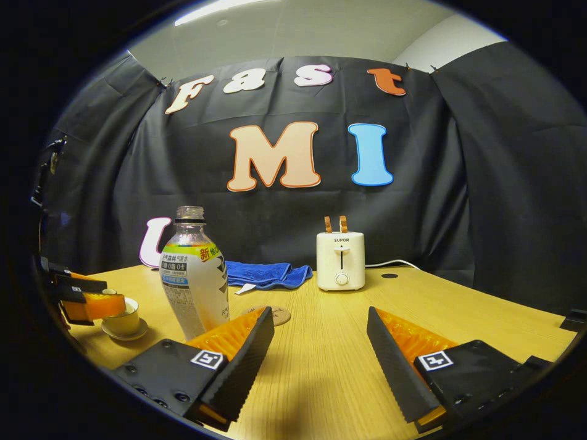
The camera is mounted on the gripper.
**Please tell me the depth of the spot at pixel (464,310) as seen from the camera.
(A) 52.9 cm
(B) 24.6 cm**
(B)

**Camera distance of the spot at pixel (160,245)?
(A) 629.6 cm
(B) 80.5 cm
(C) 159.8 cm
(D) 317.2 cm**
(B)

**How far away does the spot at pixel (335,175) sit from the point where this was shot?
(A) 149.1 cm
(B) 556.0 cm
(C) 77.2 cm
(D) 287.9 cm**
(C)

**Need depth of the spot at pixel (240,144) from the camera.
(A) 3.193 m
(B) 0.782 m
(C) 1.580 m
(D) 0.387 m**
(B)

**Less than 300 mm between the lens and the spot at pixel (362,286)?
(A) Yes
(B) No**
(B)

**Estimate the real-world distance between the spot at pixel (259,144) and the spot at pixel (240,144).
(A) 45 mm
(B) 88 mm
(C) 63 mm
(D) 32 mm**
(B)

